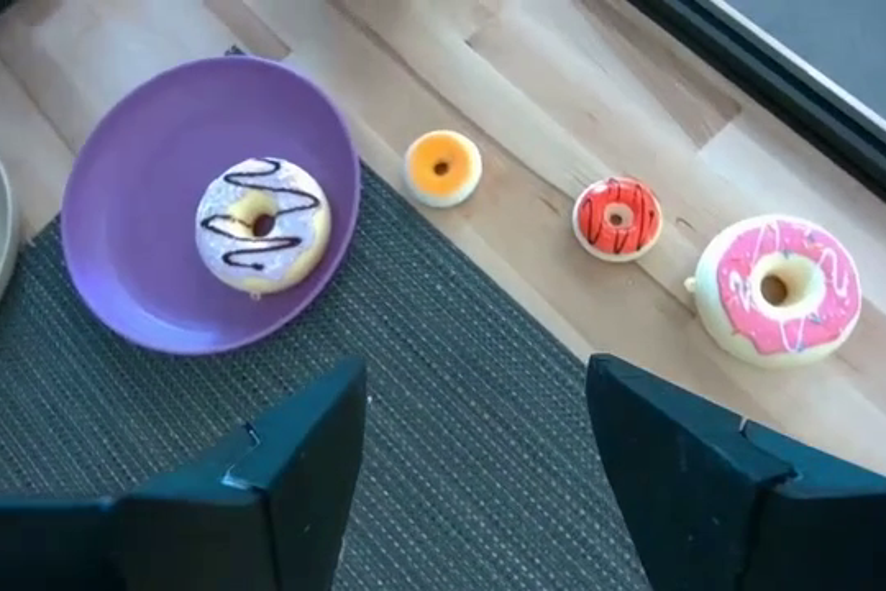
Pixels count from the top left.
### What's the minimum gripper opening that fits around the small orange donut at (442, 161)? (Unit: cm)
4.8 centimeters, roughly.

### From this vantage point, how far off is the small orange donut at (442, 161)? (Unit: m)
About 0.334 meters from the camera.

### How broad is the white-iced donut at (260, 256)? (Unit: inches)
The white-iced donut at (260, 256): about 3.2 inches.

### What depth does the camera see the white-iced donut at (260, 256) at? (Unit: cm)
31.0 centimeters from the camera.

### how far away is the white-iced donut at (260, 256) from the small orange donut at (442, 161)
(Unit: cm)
Around 12.4 centimeters.

